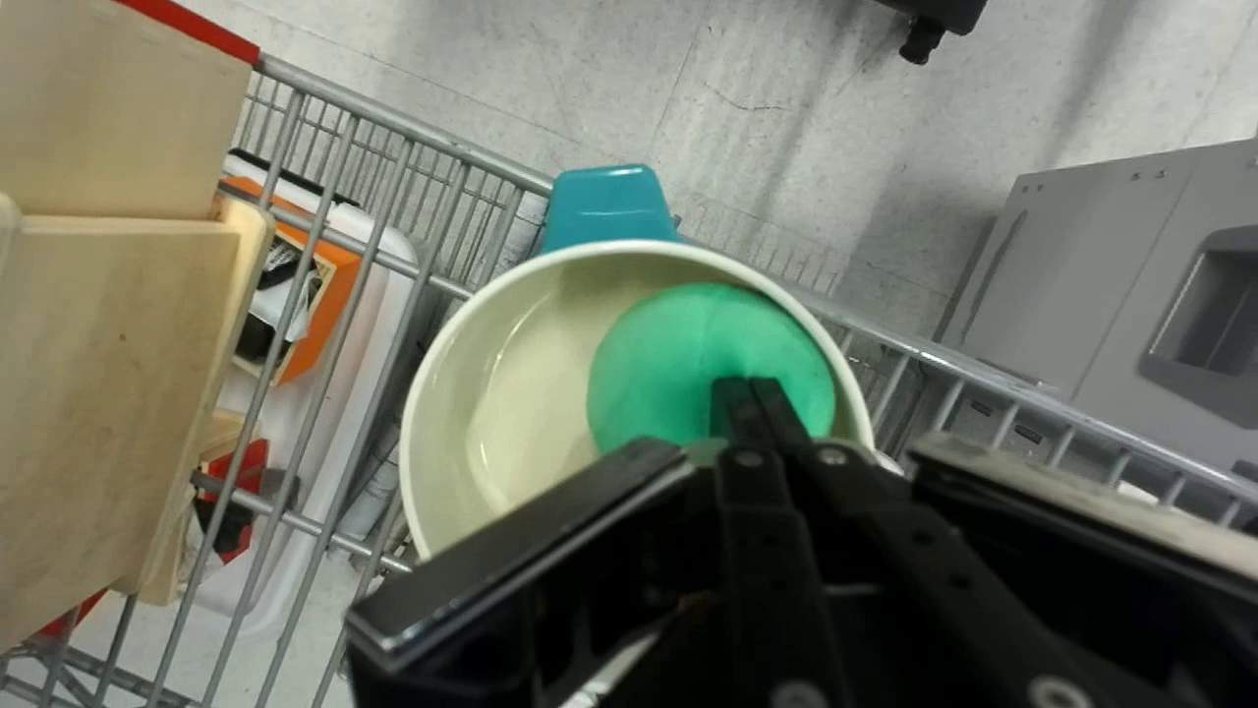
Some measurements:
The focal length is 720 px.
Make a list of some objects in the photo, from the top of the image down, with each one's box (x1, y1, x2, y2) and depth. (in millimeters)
1. wooden board: [0, 0, 251, 219], 180 mm
2. wooden board: [0, 216, 265, 647], 198 mm
3. white bowl: [400, 241, 874, 559], 205 mm

